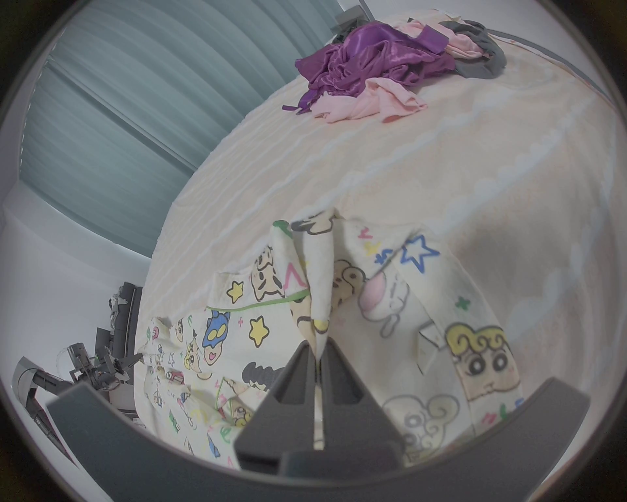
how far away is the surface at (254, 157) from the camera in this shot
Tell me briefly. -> Its depth is about 0.332 m.
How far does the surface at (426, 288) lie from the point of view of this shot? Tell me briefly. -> Around 0.087 m.
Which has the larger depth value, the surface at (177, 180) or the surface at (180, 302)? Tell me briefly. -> Farther: the surface at (177, 180)
